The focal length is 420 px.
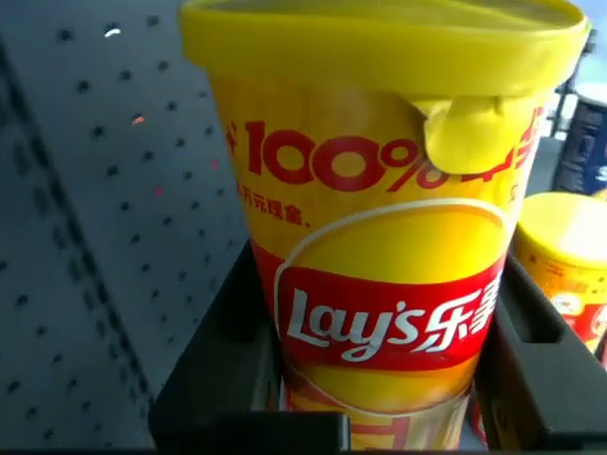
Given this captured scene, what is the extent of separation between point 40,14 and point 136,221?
0.132m

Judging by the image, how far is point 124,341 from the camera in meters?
0.325

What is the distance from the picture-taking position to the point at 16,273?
0.848 feet

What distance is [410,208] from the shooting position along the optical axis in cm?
6.1

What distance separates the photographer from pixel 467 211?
63 millimetres

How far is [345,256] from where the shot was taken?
68mm

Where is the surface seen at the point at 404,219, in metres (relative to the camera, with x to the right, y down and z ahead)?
(0.015, -0.001, 0.062)

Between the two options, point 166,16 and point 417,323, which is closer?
point 417,323

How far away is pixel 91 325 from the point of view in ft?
0.995

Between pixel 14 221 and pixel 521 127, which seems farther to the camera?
pixel 14 221

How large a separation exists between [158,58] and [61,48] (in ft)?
0.190

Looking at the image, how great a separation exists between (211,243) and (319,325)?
0.962 feet

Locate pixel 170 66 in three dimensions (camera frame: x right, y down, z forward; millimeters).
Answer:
(-88, -108, 289)

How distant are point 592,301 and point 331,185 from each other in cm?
23.3

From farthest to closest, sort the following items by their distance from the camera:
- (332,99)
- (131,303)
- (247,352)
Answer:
(131,303), (247,352), (332,99)

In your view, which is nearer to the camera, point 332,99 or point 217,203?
point 332,99

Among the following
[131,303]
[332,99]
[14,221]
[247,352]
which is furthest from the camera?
[131,303]

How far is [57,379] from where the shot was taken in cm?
29.7

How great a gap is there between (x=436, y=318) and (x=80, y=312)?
285mm

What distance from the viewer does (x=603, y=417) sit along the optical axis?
6.1 centimetres

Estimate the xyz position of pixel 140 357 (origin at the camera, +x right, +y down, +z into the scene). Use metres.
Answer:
(-0.128, 0.104, 0.342)

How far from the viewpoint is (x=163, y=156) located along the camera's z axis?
0.303 metres

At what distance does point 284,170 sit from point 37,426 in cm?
32.4
